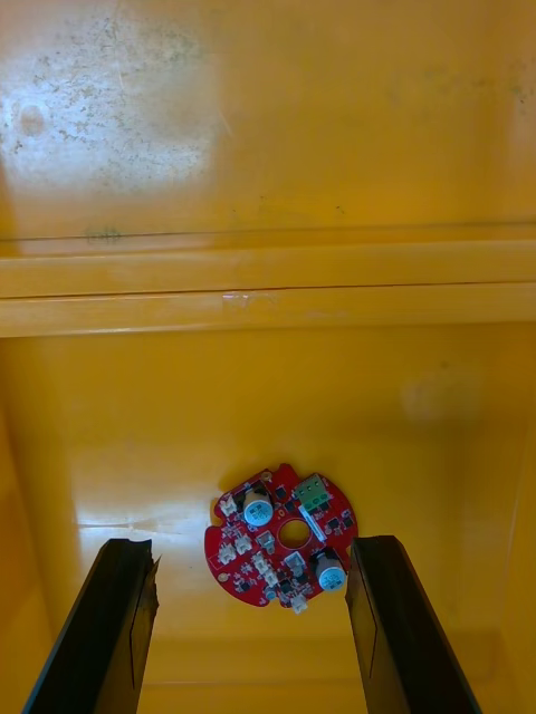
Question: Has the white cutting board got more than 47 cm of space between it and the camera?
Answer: I can't answer that: there isn't a white cutting board in the photo.

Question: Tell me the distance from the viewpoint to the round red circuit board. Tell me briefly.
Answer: Roughly 26.3 cm from the viewpoint.

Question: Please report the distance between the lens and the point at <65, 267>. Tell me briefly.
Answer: Looks like 16.2 cm.

